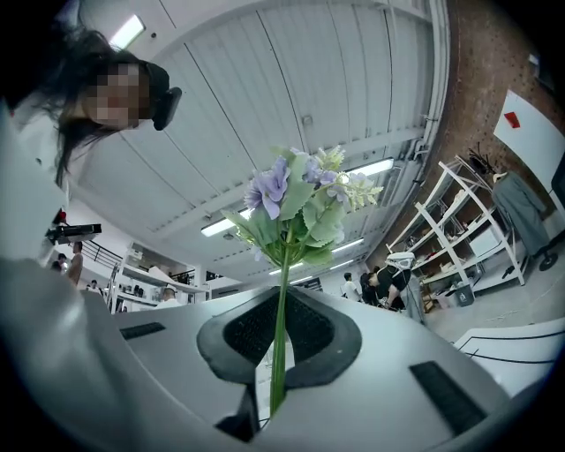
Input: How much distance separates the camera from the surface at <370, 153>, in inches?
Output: 74.8in
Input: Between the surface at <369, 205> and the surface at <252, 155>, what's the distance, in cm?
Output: 297.6cm
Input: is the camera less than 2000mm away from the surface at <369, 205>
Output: no
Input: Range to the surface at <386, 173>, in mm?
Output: 2198mm
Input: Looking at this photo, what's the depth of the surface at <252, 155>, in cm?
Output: 161.5cm
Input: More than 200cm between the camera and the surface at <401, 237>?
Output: yes
